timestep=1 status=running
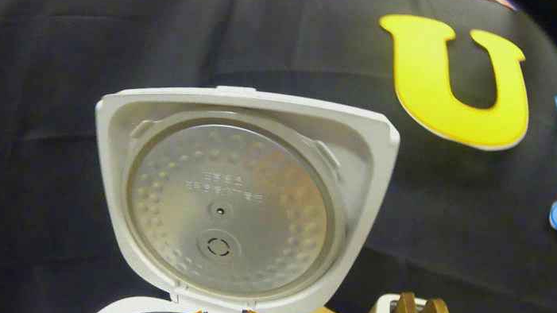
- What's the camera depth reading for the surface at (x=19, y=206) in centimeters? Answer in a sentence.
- Its depth is about 44.0 cm.
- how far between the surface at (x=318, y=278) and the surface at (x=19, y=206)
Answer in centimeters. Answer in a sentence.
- They're about 82.0 cm apart.
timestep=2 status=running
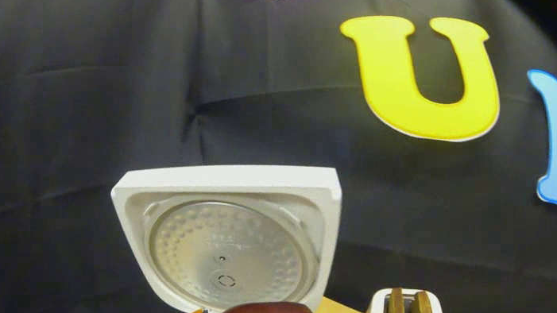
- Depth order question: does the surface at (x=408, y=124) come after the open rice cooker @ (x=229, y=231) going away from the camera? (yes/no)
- yes
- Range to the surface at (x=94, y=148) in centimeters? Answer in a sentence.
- The camera is 65.6 cm from the surface at (x=94, y=148).
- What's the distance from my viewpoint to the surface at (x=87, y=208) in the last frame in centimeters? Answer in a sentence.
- The surface at (x=87, y=208) in the last frame sits about 64.8 cm away.
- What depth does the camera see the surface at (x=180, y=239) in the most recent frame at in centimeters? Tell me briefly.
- Approximately 24.7 cm.
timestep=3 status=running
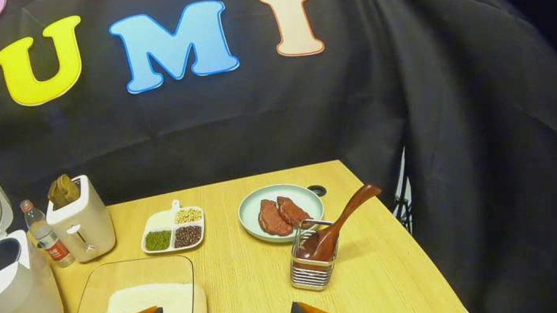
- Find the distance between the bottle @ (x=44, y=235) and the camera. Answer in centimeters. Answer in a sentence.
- I'd say 37.1 cm.
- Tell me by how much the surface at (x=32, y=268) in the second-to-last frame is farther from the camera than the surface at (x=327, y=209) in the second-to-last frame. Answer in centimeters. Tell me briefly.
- Estimated 27.1 cm.
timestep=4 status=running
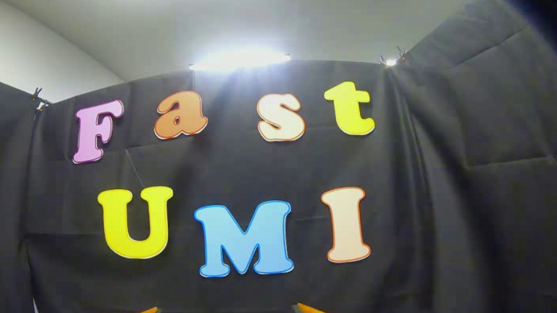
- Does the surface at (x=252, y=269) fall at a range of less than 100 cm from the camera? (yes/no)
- yes
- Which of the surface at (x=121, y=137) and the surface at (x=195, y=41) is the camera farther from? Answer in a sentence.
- The surface at (x=195, y=41) lies farther out.
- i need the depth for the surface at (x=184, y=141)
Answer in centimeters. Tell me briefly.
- Approximately 94.8 cm.
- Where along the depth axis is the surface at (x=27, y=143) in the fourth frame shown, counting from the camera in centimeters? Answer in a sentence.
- That's 82.0 cm.
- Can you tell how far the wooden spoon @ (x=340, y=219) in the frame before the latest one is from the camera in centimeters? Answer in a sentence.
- I'd say 41.3 cm.
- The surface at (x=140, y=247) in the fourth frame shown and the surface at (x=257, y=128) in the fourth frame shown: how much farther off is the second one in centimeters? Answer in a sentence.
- It's 21.9 cm farther away.
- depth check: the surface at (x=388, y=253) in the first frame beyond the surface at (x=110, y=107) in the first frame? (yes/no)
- yes
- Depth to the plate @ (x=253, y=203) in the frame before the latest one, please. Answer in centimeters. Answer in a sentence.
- That's 63.5 cm.
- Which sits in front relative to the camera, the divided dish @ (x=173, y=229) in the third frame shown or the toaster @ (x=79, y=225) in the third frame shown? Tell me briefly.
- The toaster, by the look of it.
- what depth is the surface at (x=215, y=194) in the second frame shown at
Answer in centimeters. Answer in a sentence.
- I'd estimate 22.6 cm.
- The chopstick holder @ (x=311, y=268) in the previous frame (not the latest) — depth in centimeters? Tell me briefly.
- Estimated at 37.9 cm.
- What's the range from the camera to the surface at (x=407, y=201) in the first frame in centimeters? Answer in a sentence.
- I'd estimate 43.9 cm.
